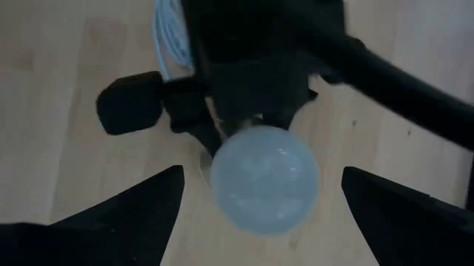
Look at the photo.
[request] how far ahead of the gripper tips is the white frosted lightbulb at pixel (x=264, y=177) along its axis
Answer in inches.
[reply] Roughly 0.4 inches
